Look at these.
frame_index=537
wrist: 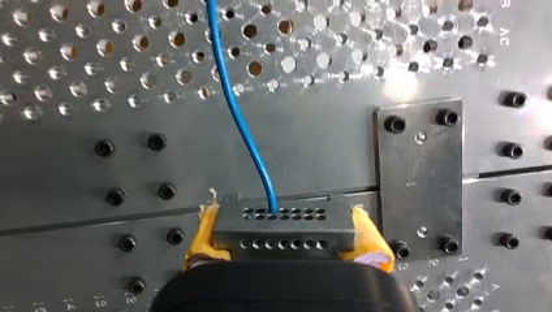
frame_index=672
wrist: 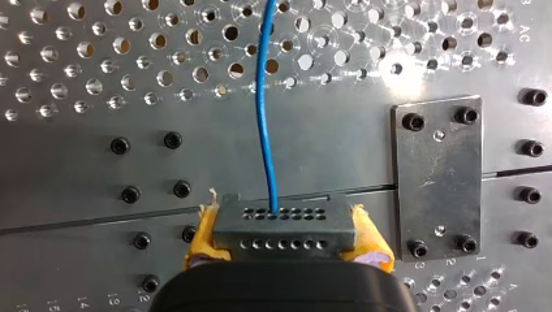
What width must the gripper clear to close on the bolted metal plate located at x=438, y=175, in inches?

Around 2.0 inches across.

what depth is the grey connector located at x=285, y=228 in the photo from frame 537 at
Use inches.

Estimated at 4.3 inches.

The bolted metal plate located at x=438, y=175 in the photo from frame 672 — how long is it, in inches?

Roughly 3.9 inches at its longest.

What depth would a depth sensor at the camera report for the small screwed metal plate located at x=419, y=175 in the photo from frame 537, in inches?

Somewhere near 9.4 inches.

